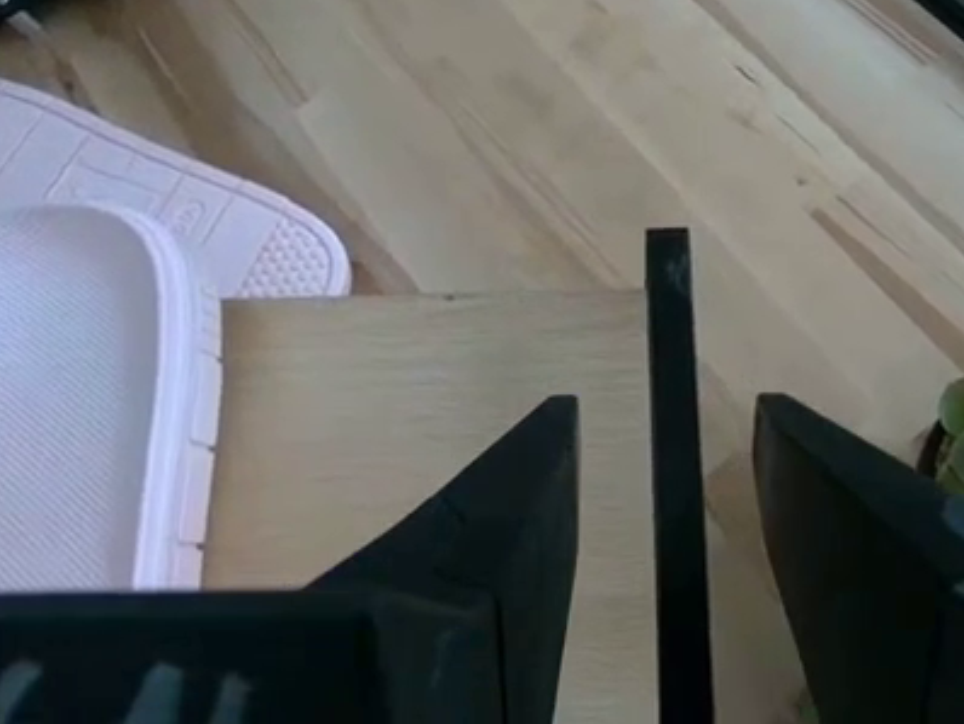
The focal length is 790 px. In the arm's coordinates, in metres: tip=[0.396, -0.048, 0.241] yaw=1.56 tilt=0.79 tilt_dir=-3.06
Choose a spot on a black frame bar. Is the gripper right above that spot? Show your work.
Black frame bar: at (672, 437)
Where the gripper would land: (677, 505)
Error right in the picture ≈ 0.000 m
Error up in the picture ≈ 0.015 m
Picture right, in the arm's axes = (cos(yaw), sin(yaw)) = (cos(1.56), sin(1.56)) = (0.011, 1.000)
Picture up, in the arm's axes = (-sin(yaw), cos(yaw)) = (-1.000, 0.011)
Move = error right × picture right + error up × picture up = 0.000 × (0.011, 1.000) + 0.015 × (-1.000, 0.011) = (-0.015, 0.000) m
Target = tip + move = (0.396, -0.048) + (-0.015, 0.000) = (0.381, -0.048) m
Distance to move = √((-0.015)² + 0.000²) = 0.015 m
Lined up (within 0.02 m)? 0.015 < 0.02, so yes
